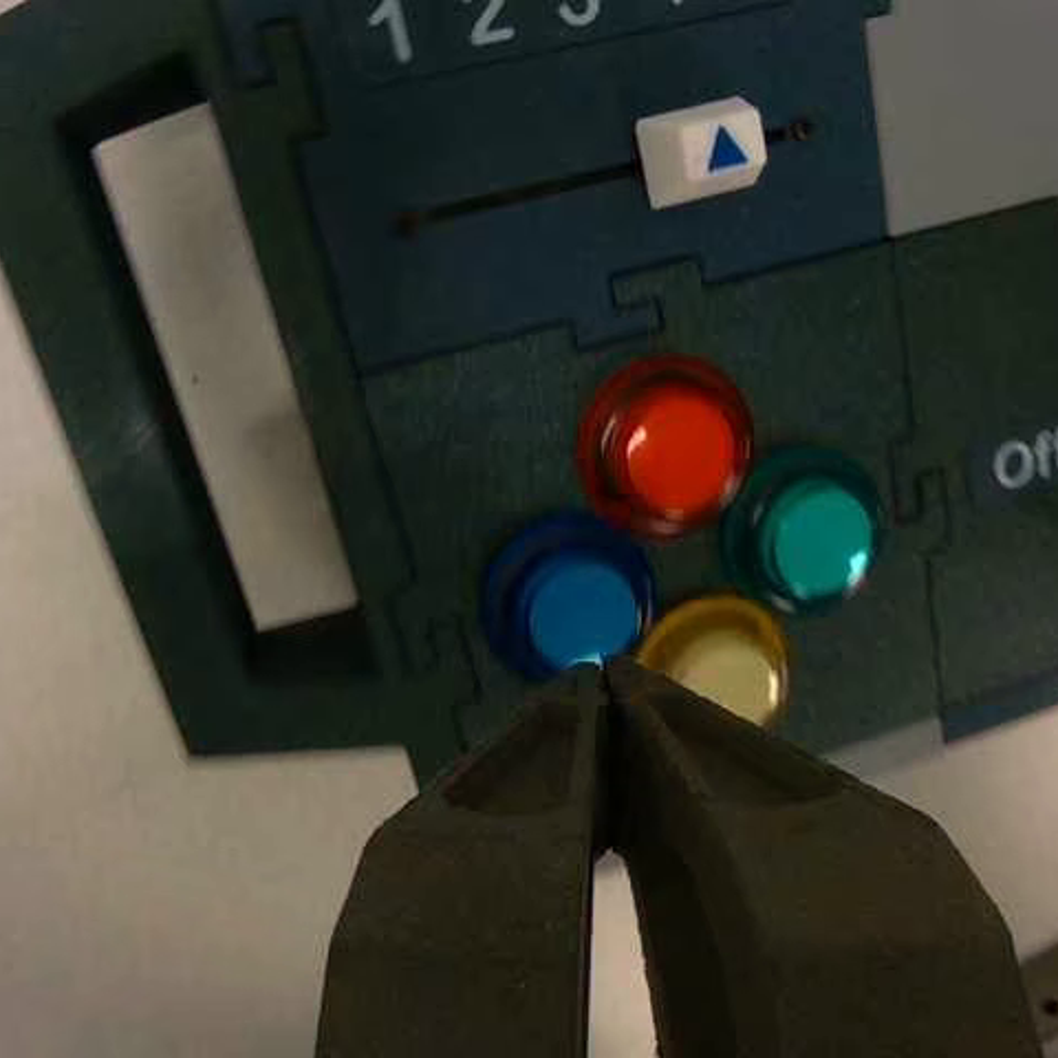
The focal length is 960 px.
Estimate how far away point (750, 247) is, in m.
0.17
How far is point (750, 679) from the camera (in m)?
0.18
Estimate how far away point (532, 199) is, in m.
0.16
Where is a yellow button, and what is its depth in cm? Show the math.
Pixel: (715, 644)
Edge pixels: (663, 614), (787, 681)
Apparent size = √((787 - 663)² + (681 - 614)²) = 141 px
Physical size ≈ 2.7 cm
Distance from the camera = focal length · physical size / apparent size = 960 · 2.7 / 141 = 18.4 cm
